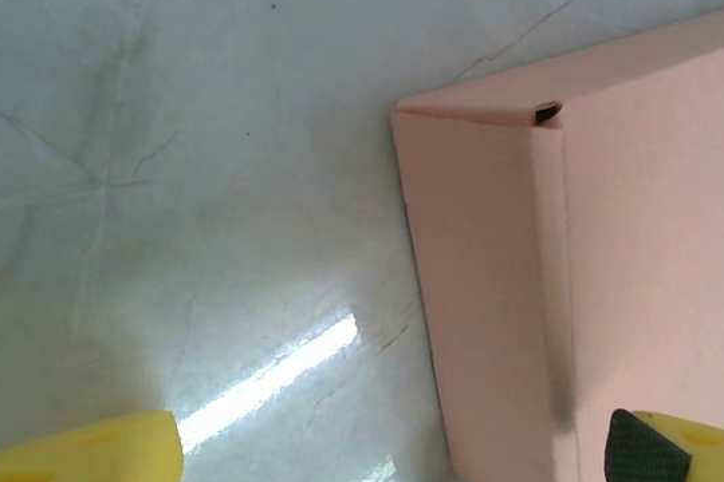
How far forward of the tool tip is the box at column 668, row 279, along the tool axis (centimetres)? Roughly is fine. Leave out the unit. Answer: 2
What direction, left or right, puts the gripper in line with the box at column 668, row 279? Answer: right
